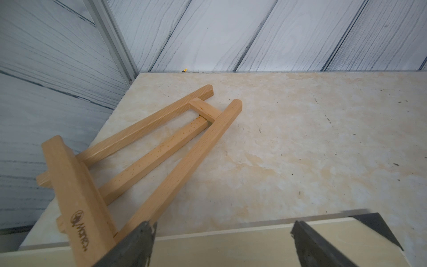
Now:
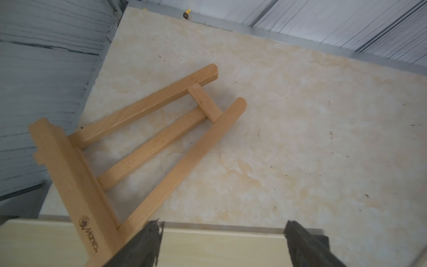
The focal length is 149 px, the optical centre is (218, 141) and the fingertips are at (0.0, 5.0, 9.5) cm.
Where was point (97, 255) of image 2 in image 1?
[86, 255]
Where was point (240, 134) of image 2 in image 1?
[242, 134]
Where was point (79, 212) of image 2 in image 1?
[73, 207]
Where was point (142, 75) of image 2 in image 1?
[150, 107]
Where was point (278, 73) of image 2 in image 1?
[263, 89]
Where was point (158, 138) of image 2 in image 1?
[163, 144]
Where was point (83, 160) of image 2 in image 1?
[87, 173]
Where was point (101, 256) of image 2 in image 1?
[90, 255]
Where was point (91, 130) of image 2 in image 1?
[99, 147]
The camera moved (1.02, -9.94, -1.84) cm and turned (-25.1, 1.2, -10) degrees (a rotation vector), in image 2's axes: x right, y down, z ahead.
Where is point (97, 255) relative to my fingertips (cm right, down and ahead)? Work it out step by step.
Match in image 1: (86, 255)
Lens distortion: small
With the camera's turn undone = (86, 255) rotated by (25.1, -1.2, 10) degrees = (93, 155)
Disparity in y = 155 − 255 = -100 px
Pixels from centre = 155 − 141 = 14 px
Depth = (focal length × move down − pixels from centre × move ahead) / disparity = (149 × (-9.94) − 14 × (-1.84)) / (-100) = (-1481.06 − (-25.76)) / (-100) = -1455.3 / (-100) = 14.6 cm
Right of the camera ≈ -11.9 cm
Down from the camera ≈ 10.5 cm
Offset = (right, down, depth) − fingertips = (-11.9, 10.5, 14.6) − (0.0, 5.0, 9.5) = (-11.9, 5.5, 5.1) cm
If I closed now, would that point be between the fingertips? no
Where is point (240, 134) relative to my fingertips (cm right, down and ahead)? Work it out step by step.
Match in image 1: (242, 134)
Lens distortion: small
With the camera's turn undone = (242, 134) rotated by (25.1, -1.2, 10) degrees = (249, 68)
Disparity in y = 68 − 134 = -66 px
Pixels from centre = 68 − 141 = -73 px
Depth = (focal length × move down − pixels from centre × move ahead) / disparity = (149 × (-9.94) − (-73) × (-1.84)) / (-66) = (-1481.06 − 134.32) / (-66) = -1615.38 / (-66) = 24.5 cm
Right of the camera ≈ 3.5 cm
Down from the camera ≈ -0.9 cm
Offset = (right, down, depth) − fingertips = (3.5, -0.9, 24.5) − (0.0, 5.0, 9.5) = (3.5, -5.9, 15.0) cm
If I closed now, would that point be between the fingertips? no
